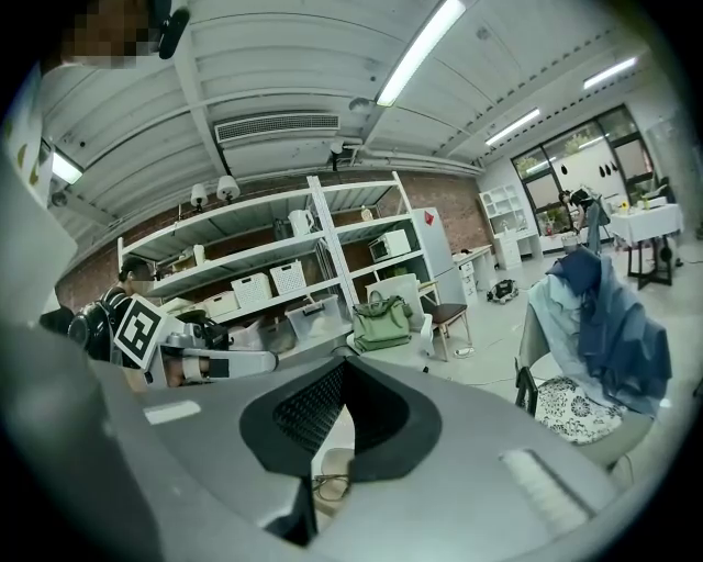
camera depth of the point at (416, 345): 99.7 cm.
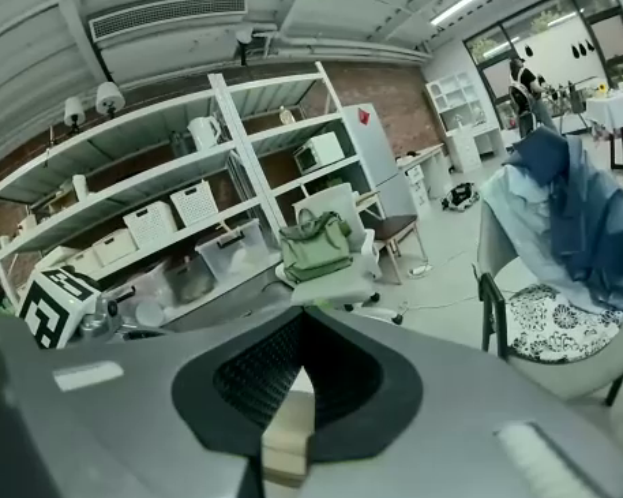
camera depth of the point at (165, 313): 101.5 cm.
